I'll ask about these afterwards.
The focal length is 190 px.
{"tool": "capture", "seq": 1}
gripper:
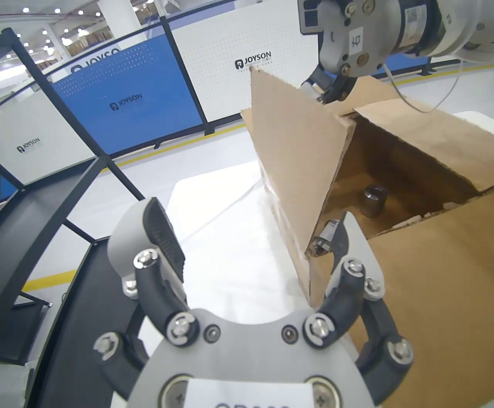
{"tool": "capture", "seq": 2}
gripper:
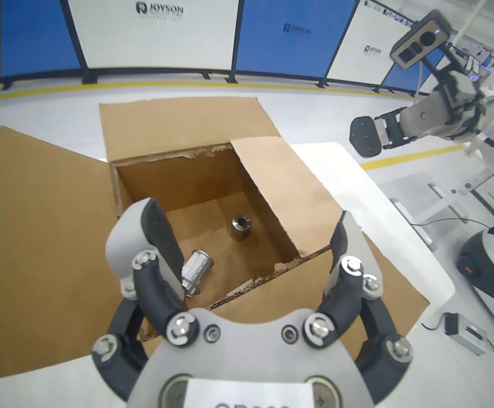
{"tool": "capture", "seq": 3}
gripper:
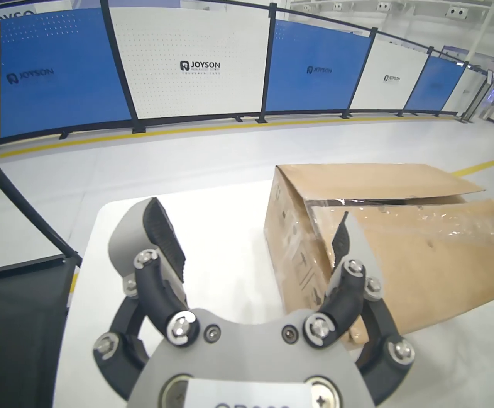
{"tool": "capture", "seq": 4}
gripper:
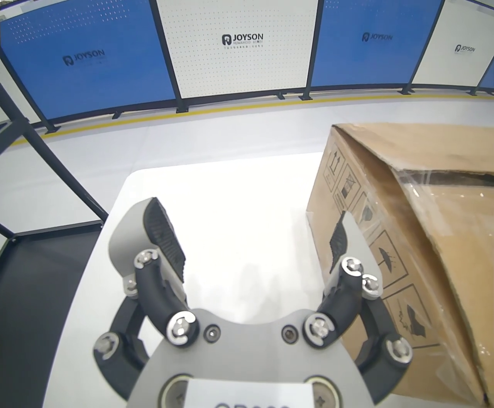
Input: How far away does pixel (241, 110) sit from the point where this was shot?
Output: Somewhere near 201.6 centimetres.
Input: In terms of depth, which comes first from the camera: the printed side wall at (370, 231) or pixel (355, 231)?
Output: The closer one is pixel (355, 231).
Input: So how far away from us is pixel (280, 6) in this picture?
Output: About 155.0 centimetres.
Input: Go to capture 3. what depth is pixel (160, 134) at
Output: Roughly 197.1 centimetres.
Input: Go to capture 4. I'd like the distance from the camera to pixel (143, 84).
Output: Roughly 178.1 centimetres from the viewpoint.
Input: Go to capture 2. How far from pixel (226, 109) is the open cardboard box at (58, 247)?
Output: I'd say 33.5 centimetres.
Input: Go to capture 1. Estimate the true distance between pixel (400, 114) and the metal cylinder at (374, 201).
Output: Looks like 14.7 centimetres.
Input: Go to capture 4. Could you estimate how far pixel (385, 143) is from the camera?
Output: The camera is 14.9 centimetres from pixel (385, 143).
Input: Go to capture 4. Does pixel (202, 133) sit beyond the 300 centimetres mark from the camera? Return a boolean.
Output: False
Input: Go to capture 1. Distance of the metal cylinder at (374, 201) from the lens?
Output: Approximately 32.0 centimetres.
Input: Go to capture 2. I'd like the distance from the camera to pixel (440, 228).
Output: 144.6 centimetres.
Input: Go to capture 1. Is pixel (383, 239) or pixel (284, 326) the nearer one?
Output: Pixel (284, 326) is the nearer one.
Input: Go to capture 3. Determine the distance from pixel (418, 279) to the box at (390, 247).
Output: My estimate is 3.7 centimetres.
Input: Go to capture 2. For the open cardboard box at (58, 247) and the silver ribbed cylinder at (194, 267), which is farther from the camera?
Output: The silver ribbed cylinder, it's more distant.
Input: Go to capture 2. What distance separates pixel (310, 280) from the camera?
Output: That's 21.8 centimetres.
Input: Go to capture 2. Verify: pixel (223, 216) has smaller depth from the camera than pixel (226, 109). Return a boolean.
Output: False
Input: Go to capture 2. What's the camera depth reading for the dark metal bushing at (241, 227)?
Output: It's roughly 36.3 centimetres from the lens.
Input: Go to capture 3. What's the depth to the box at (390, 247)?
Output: About 18.1 centimetres.
